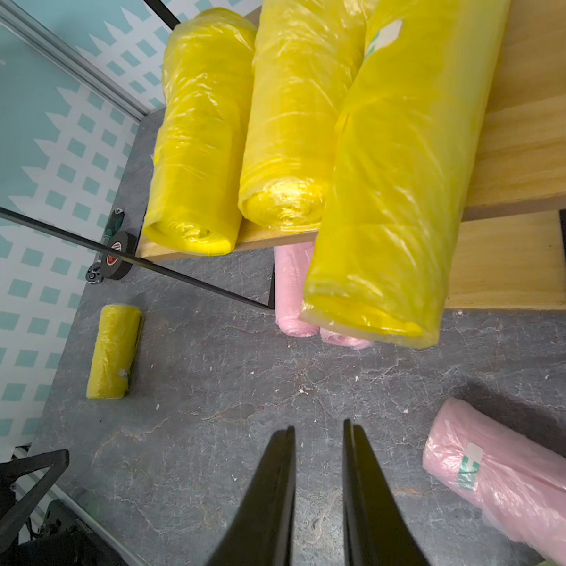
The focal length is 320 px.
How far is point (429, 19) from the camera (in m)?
0.108
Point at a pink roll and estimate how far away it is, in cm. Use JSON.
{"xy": [547, 502], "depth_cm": 18.3}
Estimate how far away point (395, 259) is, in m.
0.091
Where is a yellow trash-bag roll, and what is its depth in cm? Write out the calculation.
Position in the image: (415, 103)
Edges: (337, 148), (471, 176)
Size in the image = √((471 − 337)² + (176 − 148)²) = 137 px
Physical size ≈ 4.6 cm
Distance = focal length × physical size ÷ size in the image = 320 × 4.6 ÷ 137 = 10.7 cm
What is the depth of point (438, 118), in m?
0.101
